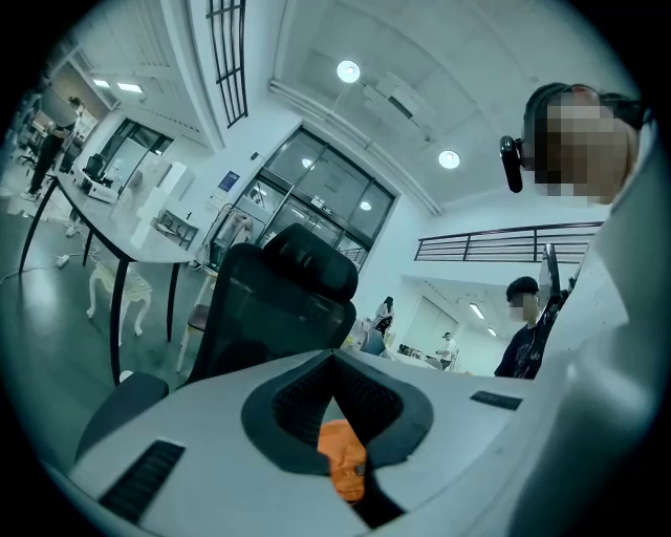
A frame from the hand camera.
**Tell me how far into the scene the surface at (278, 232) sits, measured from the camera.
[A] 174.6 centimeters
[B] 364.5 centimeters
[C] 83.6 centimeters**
[B]

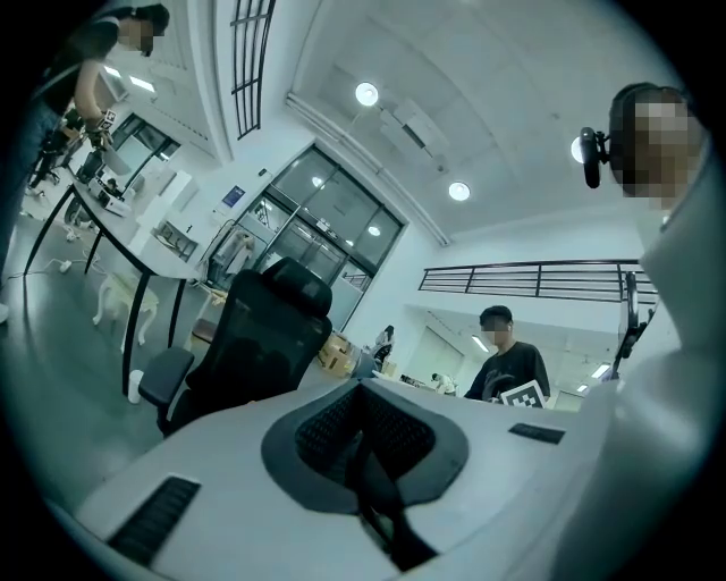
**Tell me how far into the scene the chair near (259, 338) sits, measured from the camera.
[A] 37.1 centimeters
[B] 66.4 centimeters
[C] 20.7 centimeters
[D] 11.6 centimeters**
[B]

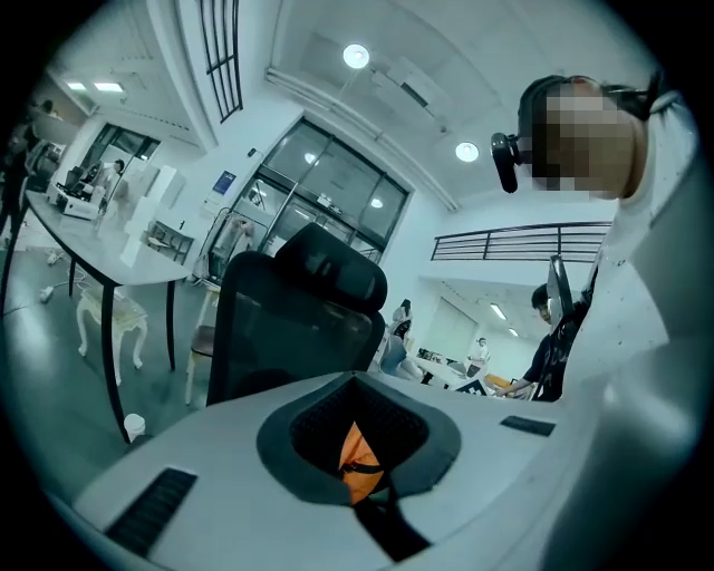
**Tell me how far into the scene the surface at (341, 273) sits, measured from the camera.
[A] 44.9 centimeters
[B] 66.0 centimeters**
[A]

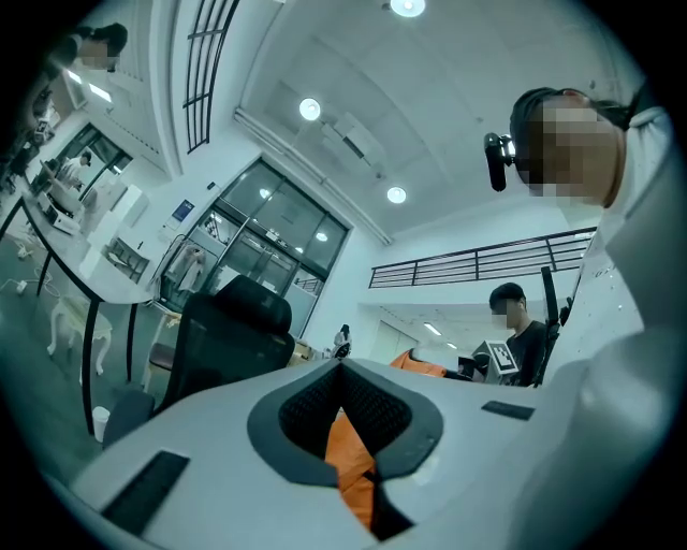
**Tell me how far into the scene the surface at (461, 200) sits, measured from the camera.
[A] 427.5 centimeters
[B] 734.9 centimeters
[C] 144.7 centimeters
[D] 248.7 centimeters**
[A]

